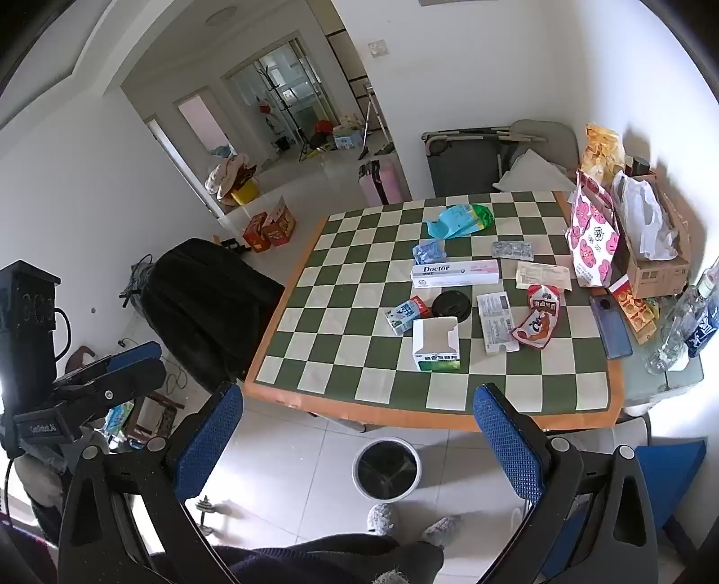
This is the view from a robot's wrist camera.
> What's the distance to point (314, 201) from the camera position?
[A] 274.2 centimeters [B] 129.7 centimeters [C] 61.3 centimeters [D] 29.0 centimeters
A
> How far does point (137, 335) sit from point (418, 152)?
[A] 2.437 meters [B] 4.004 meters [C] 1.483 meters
A
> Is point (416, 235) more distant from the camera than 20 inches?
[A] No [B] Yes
B
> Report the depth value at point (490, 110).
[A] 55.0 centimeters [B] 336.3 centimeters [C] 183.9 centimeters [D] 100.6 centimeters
D
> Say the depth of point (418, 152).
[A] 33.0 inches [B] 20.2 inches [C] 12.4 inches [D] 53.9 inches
D
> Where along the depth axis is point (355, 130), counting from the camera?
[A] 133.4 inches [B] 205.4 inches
A
